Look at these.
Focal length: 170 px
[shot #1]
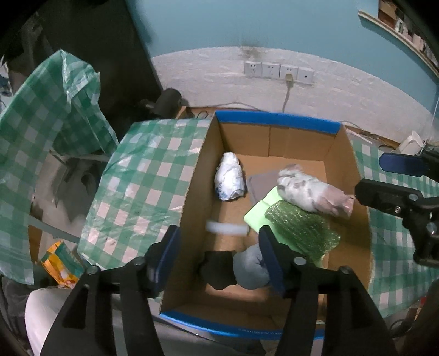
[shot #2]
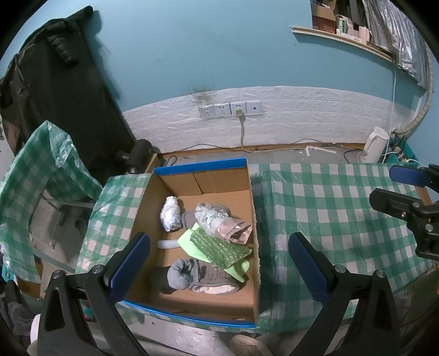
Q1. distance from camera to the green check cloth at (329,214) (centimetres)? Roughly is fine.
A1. 34

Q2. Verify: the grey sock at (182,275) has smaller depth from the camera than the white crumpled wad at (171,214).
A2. yes

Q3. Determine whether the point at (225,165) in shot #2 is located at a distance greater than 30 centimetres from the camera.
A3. yes

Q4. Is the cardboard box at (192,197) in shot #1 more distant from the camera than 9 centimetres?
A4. yes

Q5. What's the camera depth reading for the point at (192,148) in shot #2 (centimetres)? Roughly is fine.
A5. 108

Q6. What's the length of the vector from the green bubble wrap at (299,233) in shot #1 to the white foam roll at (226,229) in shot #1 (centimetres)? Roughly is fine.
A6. 12

